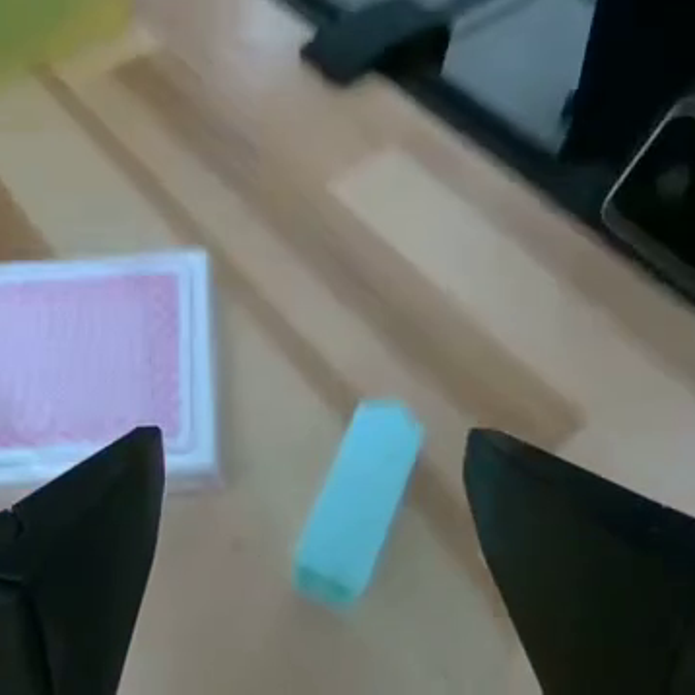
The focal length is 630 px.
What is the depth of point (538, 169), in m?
0.22
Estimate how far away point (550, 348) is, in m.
0.19
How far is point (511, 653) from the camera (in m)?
0.15
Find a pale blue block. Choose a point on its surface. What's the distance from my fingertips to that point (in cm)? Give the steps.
Where the fingertips would meet: at (322, 461), depth ≈ 11.0 cm
Pale blue block: at (352, 517), depth ≈ 13.1 cm
Ahead = object depth - fingertip depth = 13.1 - 11.0 = 2.1 cm
Right of the fingertips ≈ 0.8 cm
Down from the fingertips ≈ 1.6 cm
Total distance = sqrt(ahead^2 + right^2 + down^2) = sqrt(2.1^2 + 0.8^2 + 1.6^2) = 2.8 cm
